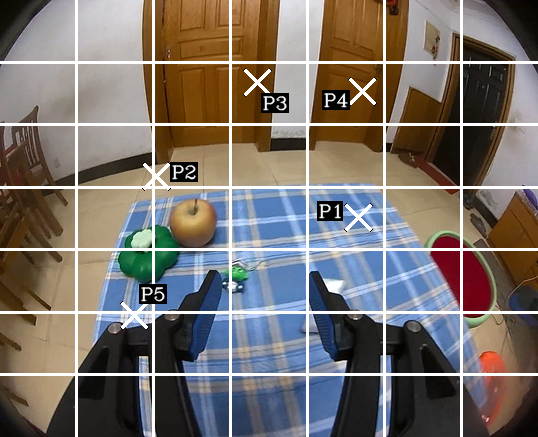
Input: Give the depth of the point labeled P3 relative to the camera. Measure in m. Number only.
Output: 1.44
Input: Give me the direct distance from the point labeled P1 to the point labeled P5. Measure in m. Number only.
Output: 0.40
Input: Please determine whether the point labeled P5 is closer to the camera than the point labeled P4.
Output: yes
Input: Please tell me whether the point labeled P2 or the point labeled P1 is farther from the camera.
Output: point labeled P2
